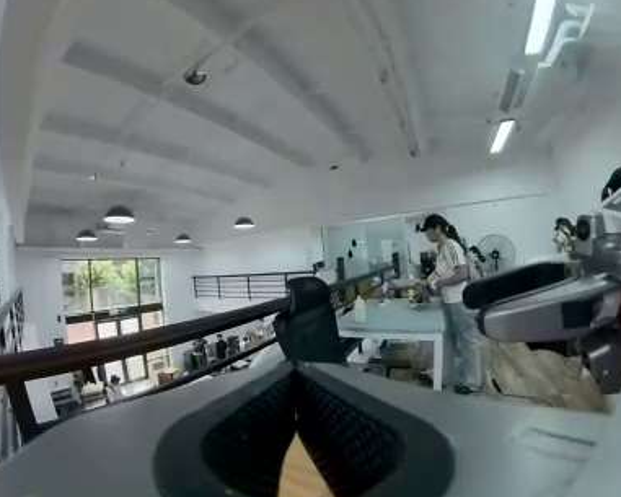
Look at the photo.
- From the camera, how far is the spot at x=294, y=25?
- 2.04 m.
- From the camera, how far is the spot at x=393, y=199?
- 5.56 m.
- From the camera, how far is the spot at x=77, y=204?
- 4.85 m.
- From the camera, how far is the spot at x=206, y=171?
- 5.38 m.
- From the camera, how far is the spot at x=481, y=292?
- 0.19 m.
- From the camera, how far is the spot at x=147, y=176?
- 4.99 m.
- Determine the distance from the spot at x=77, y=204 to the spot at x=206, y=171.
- 3.74 m.
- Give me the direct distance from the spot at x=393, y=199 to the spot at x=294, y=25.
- 4.28 m.
